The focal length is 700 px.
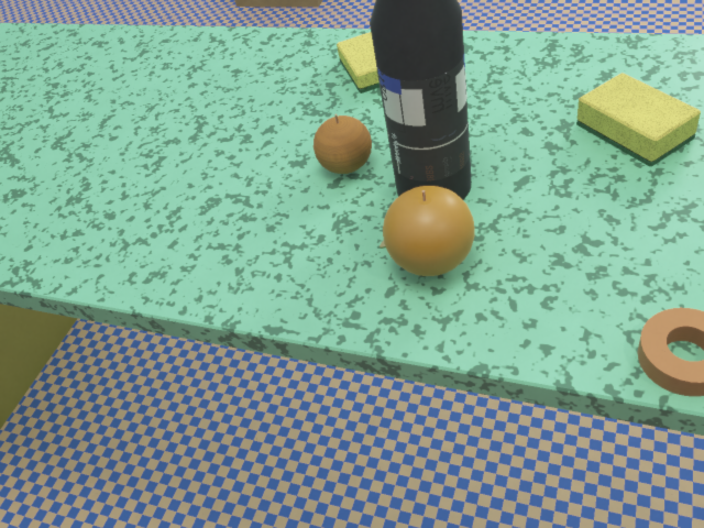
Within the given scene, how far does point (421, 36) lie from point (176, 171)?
1.198 feet

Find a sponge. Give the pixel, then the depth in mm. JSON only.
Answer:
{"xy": [637, 119], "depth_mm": 676}

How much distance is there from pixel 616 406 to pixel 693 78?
41.9 cm

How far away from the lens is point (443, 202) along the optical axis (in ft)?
1.931

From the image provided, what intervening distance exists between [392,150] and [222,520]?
982mm

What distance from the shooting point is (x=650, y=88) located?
70.4 cm

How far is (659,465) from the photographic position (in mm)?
1302

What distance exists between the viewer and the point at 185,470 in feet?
4.795

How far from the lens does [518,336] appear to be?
0.574 metres

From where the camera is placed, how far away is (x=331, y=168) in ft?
2.379

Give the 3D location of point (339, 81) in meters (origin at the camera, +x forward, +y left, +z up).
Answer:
(0.868, 0.016, 0.225)

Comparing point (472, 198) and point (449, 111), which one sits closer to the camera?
point (449, 111)

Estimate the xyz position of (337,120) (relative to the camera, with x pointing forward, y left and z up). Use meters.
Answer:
(0.711, 0.015, 0.146)

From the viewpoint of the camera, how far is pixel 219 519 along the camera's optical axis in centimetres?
137.6

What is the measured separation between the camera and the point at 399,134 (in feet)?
2.067

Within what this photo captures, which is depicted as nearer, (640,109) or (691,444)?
(640,109)

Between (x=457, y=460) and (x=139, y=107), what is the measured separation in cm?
89.3

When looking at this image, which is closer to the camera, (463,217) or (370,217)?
(463,217)
